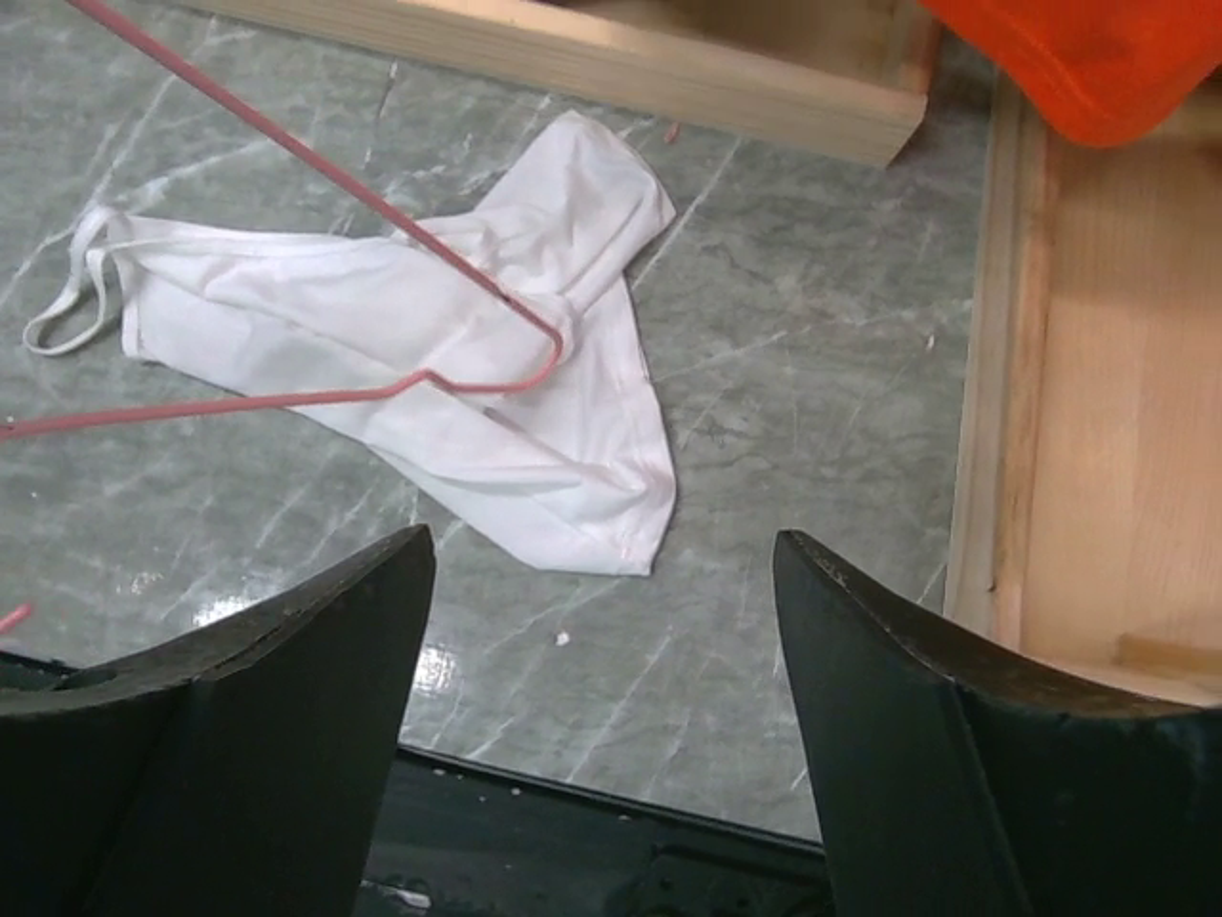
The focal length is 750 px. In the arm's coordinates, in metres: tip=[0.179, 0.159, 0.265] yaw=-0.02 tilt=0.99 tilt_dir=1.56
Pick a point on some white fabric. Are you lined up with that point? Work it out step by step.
White fabric: at (558, 469)
Where the gripper would land if it went straight down: (622, 543)
Error right in the picture ≈ -0.035 m
Error up in the picture ≈ 0.038 m
Picture right, in the arm's axes = (cos(yaw), sin(yaw)) = (cos(-0.02), sin(-0.02)) = (1.000, -0.020)
Picture up, in the arm's axes = (-sin(yaw), cos(yaw)) = (0.020, 1.000)
Move = error right * picture right + error up * picture up = -0.035 * (1.000, -0.020) + 0.038 * (0.020, 1.000) = (-0.034, 0.039) m
Target = tip + move = (0.179, 0.159) + (-0.034, 0.039) = (0.145, 0.198) m
Length of the move = sqrt((-0.034)^2 + 0.039^2) = 0.052 m
Lined up (within 0.02 m)? 0.052 >= 0.02, so no
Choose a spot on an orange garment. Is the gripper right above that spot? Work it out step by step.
Orange garment: at (1104, 67)
Where the gripper would land if it went straight down: (622, 543)
Error right in the picture ≈ 0.181 m
Error up in the picture ≈ 0.177 m
Picture right, in the arm's axes = (cos(yaw), sin(yaw)) = (cos(-0.02), sin(-0.02)) = (1.000, -0.020)
Picture up, in the arm's axes = (-sin(yaw), cos(yaw)) = (0.020, 1.000)
Move = error right * picture right + error up * picture up = 0.181 * (1.000, -0.020) + 0.177 * (0.020, 1.000) = (0.185, 0.173) m
Target = tip + move = (0.179, 0.159) + (0.185, 0.173) = (0.364, 0.332) m
Length of the move = sqrt(0.185^2 + 0.173^2) = 0.253 m
Lined up (within 0.02 m)? 0.253 >= 0.02, so no
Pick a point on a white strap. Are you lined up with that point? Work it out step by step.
White strap: at (83, 258)
Where the gripper would land if it went straight down: (622, 543)
Error right in the picture ≈ -0.282 m
Error up in the picture ≈ 0.144 m
Picture right, in the arm's axes = (cos(yaw), sin(yaw)) = (cos(-0.02), sin(-0.02)) = (1.000, -0.020)
Picture up, in the arm's axes = (-sin(yaw), cos(yaw)) = (0.020, 1.000)
Move = error right * picture right + error up * picture up = -0.282 * (1.000, -0.020) + 0.144 * (0.020, 1.000) = (-0.279, 0.150) m
Target = tip + move = (0.179, 0.159) + (-0.279, 0.150) = (-0.100, 0.309) m
Length of the move = sqrt((-0.279)^2 + 0.150^2) = 0.317 m
Lined up (within 0.02 m)? 0.317 >= 0.02, so no
